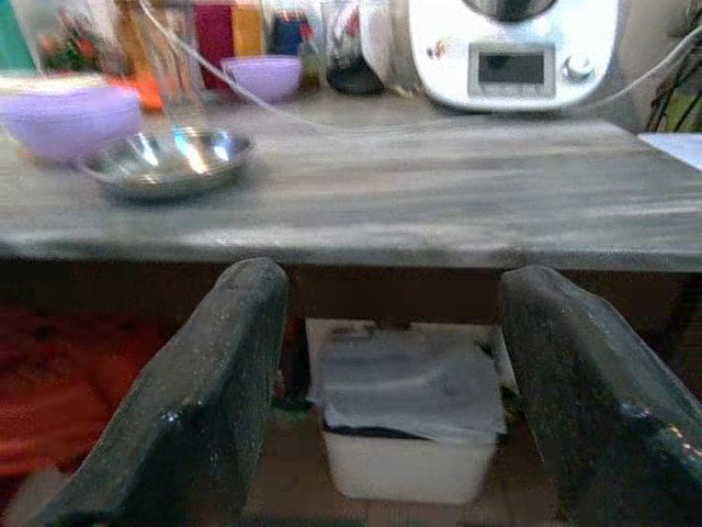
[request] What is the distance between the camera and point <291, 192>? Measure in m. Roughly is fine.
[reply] around 0.42 m
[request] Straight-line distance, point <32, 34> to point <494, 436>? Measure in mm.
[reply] around 1078 mm
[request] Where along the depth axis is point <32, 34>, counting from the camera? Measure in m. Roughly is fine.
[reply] around 0.79 m
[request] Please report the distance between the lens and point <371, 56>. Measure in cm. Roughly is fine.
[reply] around 83 cm
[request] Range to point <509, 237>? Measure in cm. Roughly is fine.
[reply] around 32 cm
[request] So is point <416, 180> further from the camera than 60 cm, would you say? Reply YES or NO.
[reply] NO
